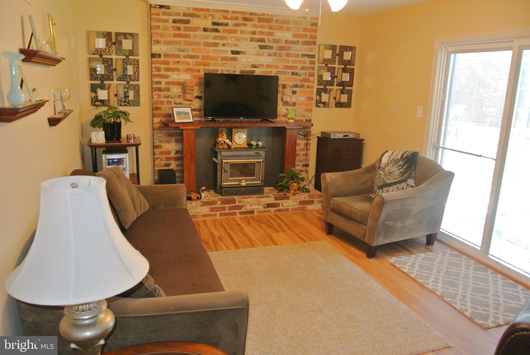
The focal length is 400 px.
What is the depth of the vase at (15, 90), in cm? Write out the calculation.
Endpoints: (13, 51), (14, 107)
Real size: about 28.6 cm
Size in the image = sqrt((14 - 13)^2 + (107 - 51)^2) = 56 px
Distance from the camera = focal length * real size / size in the image = 400 * 28.6 / 56 = 204.3 cm
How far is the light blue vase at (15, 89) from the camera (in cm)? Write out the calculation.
Endpoints: (12, 51), (14, 107)
Real size: about 28.5 cm
Size in the image = sqrt((14 - 12)^2 + (107 - 51)^2) = 56 px
Distance from the camera = focal length * real size / size in the image = 400 * 28.5 / 56 = 203.6 cm
